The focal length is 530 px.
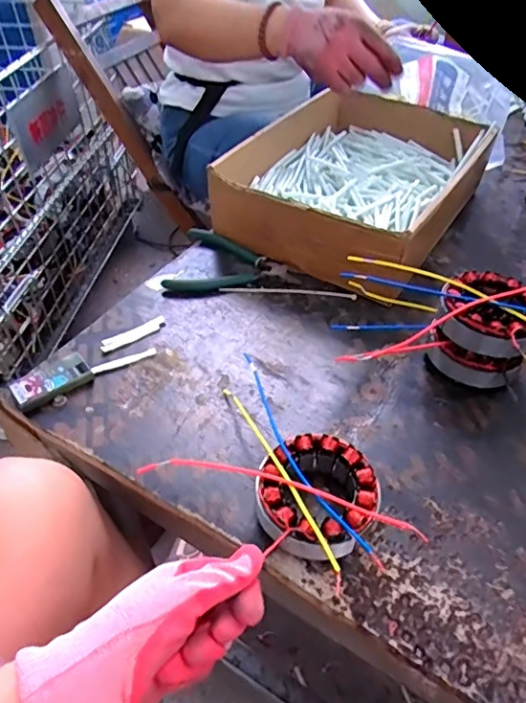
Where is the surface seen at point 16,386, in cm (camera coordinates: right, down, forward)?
(-21.6, 3.1, 46.7)

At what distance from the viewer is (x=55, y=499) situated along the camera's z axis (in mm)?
374

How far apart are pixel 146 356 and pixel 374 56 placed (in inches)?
16.86

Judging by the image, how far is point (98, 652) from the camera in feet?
0.936

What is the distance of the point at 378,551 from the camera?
38.3cm

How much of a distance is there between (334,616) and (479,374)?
25.1 cm

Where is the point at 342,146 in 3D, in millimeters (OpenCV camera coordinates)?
(111, -286, 743)

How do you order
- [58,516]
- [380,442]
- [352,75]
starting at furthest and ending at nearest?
[352,75], [380,442], [58,516]

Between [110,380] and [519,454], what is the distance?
36.2 cm

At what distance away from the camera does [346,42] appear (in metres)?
0.601

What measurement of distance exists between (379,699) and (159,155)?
1.054 metres

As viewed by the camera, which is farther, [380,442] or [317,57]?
[317,57]

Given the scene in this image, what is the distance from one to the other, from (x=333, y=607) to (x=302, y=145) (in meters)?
0.591

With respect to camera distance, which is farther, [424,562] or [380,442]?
[380,442]

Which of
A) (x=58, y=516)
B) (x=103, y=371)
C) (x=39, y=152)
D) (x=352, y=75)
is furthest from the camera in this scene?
(x=39, y=152)

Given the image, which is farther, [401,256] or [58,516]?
[401,256]

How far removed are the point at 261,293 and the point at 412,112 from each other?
1.245 ft

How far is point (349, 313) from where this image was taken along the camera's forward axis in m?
0.560

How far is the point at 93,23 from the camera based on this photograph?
3.696ft

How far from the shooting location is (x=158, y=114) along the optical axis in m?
1.095

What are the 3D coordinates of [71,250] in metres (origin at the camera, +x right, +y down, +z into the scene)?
(-0.433, -0.228, 1.204)

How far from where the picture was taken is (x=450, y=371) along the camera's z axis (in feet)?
1.598

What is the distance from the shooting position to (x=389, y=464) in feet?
1.424
